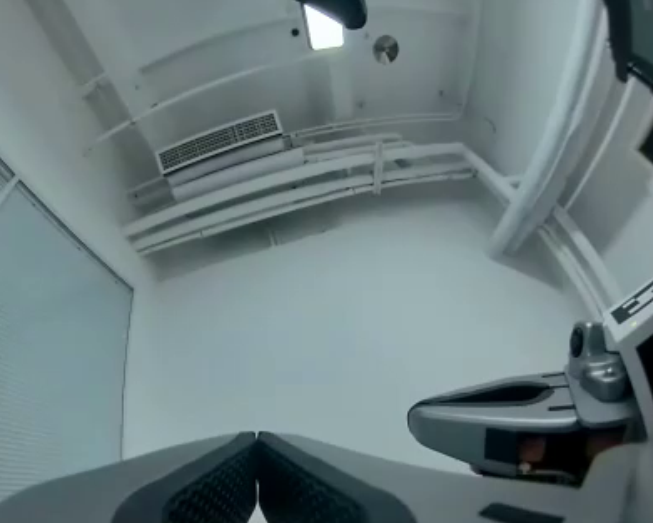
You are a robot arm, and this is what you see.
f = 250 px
nearest to cam (the spot at pixel column 97, row 396|the spot at pixel column 298, row 261) = spot at pixel column 97, row 396
nearest to cam (the spot at pixel column 283, row 246|the spot at pixel column 421, row 385) = spot at pixel column 421, row 385
measured depth of the spot at pixel column 206, row 71 (feet) = 5
the spot at pixel column 411, row 258 camera distance (feet) = 6
the spot at pixel column 129, row 182 range from camera (feet) = 6
distance from the spot at pixel column 411, row 258 to the spot at pixel column 206, row 71 (feet) = 7
